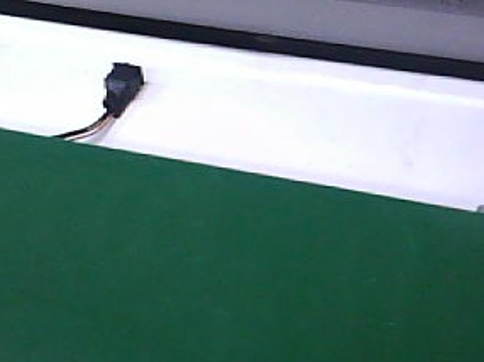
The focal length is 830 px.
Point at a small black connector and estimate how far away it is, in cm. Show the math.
Location: (124, 82)
Edges: (105, 110), (134, 64)
Apparent span = √((134 - 105)² + (110 - 64)²) = 54 px
Physical span ≈ 3.8 cm
Depth = focal length · physical span / apparent span = 830 · 3.8 / 54 = 58.4 cm
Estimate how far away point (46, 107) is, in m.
0.560
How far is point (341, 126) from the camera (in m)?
0.521
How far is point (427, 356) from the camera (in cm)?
32.9
